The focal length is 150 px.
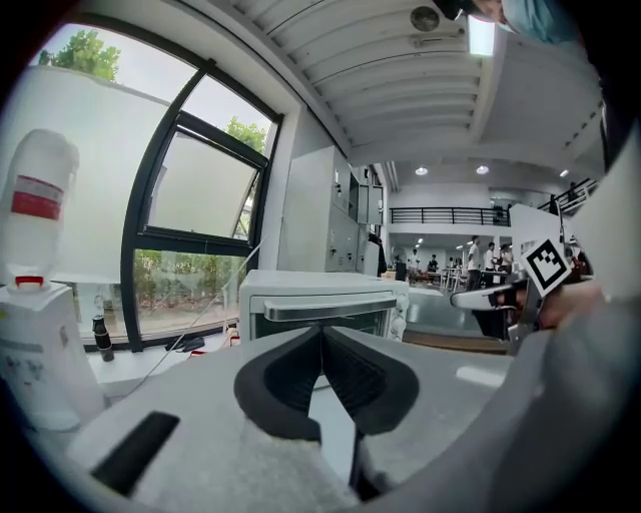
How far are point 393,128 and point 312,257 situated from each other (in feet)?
7.116

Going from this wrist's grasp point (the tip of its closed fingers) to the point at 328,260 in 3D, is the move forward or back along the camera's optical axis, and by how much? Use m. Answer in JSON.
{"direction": "forward", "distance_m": 0.825}

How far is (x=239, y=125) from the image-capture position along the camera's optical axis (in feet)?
3.359

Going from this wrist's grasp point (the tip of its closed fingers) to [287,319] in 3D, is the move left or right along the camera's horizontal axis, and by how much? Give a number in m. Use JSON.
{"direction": "left", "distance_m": 0.058}

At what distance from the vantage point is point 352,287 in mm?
315

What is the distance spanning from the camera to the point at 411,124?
4.865ft

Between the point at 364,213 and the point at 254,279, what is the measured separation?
1.298m

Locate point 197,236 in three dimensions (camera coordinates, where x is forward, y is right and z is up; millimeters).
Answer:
(840, -818, 103)

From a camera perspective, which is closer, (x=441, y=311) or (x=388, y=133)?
(x=388, y=133)

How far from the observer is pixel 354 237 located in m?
1.323

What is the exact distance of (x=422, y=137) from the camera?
5.167 ft

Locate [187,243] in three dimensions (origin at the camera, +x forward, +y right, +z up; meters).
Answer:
(0.785, -0.854, 0.054)

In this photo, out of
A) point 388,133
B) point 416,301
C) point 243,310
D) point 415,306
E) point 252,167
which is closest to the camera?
point 243,310

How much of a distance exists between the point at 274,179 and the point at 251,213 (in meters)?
0.364

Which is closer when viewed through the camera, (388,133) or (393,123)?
(393,123)

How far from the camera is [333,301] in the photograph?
29.5 cm

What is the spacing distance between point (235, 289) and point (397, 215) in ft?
22.401

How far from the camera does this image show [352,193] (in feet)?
4.733

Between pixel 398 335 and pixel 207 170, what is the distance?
4.860ft

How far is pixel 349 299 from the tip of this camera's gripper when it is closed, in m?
0.211

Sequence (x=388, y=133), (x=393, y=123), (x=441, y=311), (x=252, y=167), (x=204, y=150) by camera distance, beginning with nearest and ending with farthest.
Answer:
(x=204, y=150) < (x=252, y=167) < (x=393, y=123) < (x=388, y=133) < (x=441, y=311)

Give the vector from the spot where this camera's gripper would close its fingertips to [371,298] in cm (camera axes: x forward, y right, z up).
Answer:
(22.4, 10.8, -5.3)

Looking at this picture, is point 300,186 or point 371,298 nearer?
point 371,298

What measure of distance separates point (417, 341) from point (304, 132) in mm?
2520

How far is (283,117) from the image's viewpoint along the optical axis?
130.4cm

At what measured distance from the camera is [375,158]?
205.6cm

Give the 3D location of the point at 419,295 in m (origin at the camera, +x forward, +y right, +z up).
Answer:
(3.226, 2.384, -1.037)
